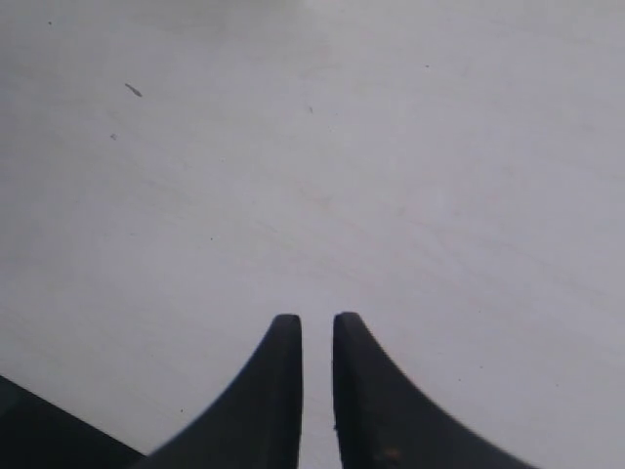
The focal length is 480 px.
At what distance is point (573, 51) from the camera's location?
9.70 inches

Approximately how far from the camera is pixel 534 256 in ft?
0.835

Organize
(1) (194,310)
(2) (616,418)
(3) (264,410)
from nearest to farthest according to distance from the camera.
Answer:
(3) (264,410) → (2) (616,418) → (1) (194,310)

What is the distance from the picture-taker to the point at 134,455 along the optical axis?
1.041ft

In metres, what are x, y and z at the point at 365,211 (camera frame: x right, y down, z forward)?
(0.031, -0.002, 0.274)

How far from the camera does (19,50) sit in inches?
12.89

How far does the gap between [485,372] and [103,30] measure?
309 mm

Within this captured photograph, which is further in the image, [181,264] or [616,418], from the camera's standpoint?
[181,264]

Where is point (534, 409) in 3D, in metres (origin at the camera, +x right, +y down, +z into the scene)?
(0.119, 0.103, 0.257)

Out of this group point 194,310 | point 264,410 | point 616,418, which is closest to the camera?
point 264,410

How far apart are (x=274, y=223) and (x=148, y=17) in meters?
0.152

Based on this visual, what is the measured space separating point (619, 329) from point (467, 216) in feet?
0.306

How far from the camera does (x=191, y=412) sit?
0.306m

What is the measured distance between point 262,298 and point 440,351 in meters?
0.107

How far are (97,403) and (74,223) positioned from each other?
0.395ft

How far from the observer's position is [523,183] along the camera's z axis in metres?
0.254

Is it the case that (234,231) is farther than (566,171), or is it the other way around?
(234,231)

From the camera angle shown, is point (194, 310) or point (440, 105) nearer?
point (440, 105)

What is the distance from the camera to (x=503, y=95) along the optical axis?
0.255 m

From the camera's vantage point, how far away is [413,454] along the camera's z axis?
6.2 centimetres

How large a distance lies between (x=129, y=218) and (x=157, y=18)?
0.416ft

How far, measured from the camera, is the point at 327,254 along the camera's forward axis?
281 millimetres

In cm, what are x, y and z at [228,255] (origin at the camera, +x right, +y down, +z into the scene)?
(-5.1, 2.5, 29.6)
